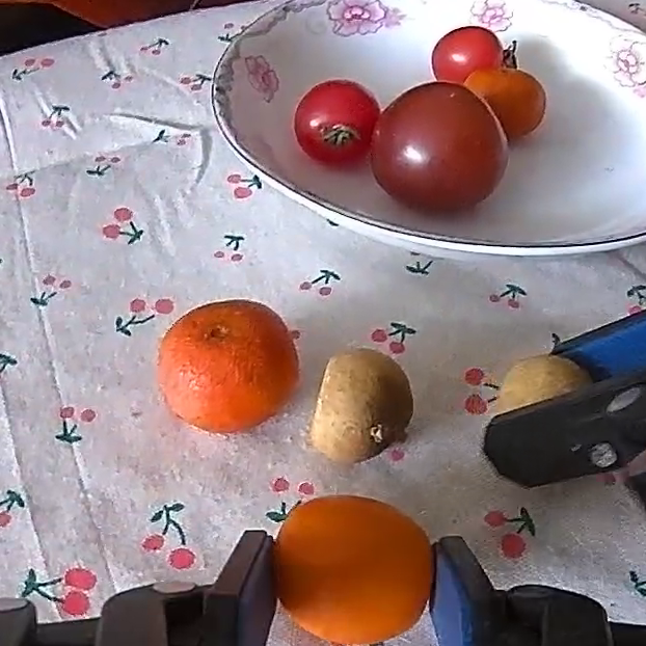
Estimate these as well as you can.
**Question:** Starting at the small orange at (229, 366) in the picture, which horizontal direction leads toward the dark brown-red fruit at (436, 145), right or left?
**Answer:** Right

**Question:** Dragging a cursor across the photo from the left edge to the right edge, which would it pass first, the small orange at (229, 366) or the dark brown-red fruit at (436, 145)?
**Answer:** The small orange

